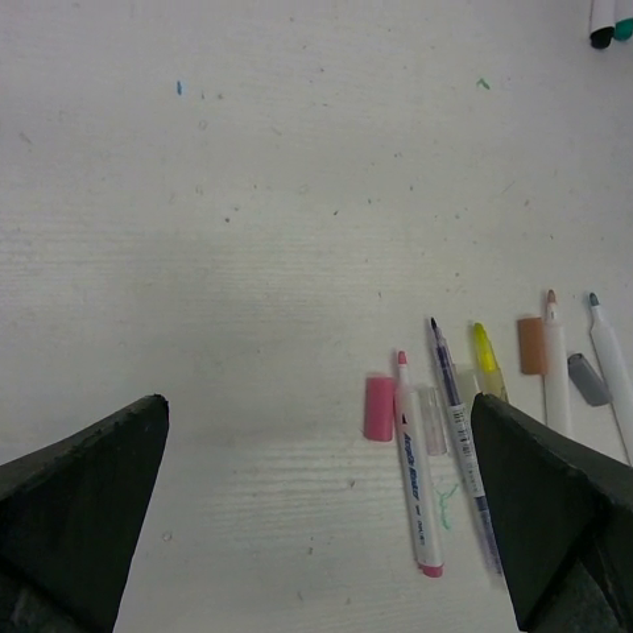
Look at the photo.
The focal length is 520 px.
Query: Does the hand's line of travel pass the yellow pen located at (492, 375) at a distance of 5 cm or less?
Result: Nope
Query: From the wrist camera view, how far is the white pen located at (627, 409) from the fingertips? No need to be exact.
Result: 22 cm
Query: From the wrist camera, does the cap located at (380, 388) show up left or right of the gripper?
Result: Right
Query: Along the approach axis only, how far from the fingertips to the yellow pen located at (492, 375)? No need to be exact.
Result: 8 cm
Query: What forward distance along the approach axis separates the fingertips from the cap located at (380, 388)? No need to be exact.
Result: 6 cm
